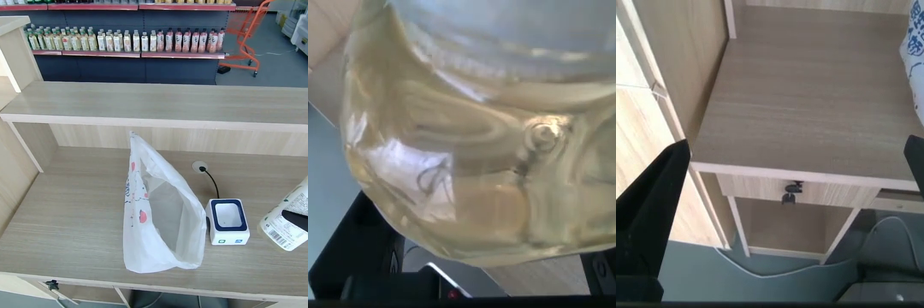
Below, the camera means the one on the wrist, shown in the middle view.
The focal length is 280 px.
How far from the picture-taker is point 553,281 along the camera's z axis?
33.5cm

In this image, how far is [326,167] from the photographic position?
4.914 feet

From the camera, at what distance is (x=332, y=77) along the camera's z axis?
682 millimetres

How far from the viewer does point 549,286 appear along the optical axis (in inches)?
13.13

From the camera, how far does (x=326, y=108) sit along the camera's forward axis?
626 mm

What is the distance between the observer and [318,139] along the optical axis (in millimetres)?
1620

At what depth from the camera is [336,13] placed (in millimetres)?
679

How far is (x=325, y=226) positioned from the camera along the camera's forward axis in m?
1.331

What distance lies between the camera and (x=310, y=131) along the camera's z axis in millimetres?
1673
